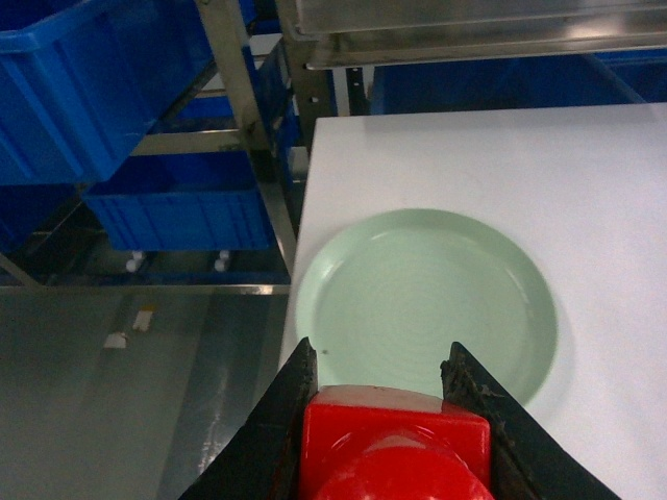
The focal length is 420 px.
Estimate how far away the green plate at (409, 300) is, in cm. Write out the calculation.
True size ≈ 18.1 cm
Edge pixels: (300, 289), (556, 315)
Size in pixels = √((556 - 300)² + (315 - 289)²) = 257 px
Depth = focal length · true size / size in pixels = 420 · 18.1 / 257 = 29.6 cm
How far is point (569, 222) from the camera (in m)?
0.352
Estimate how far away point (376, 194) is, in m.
0.391
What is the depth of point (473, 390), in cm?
8.1
